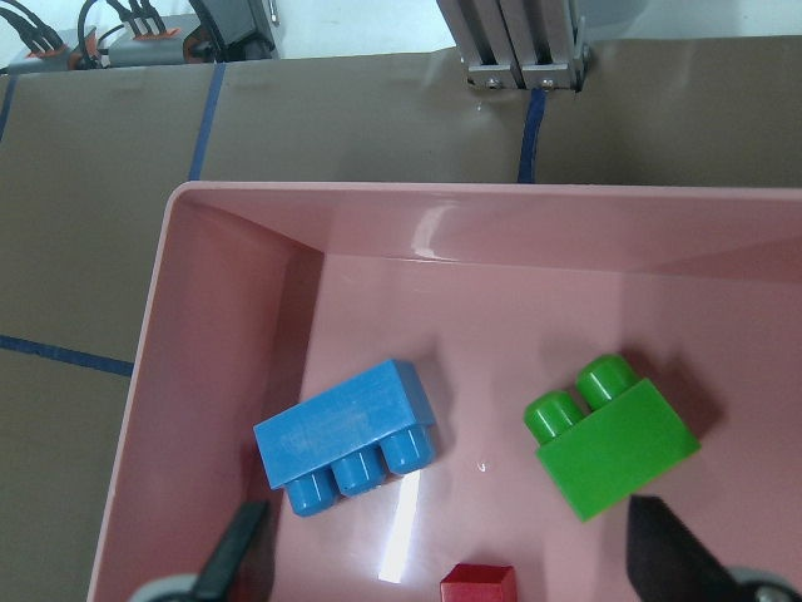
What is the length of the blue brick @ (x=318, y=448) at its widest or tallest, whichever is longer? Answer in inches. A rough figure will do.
About 4 in
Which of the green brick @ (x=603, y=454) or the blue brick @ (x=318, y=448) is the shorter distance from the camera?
The green brick
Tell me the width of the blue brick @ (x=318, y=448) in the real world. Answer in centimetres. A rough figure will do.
About 6 cm
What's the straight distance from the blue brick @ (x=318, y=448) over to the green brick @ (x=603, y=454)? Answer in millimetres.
About 148 mm
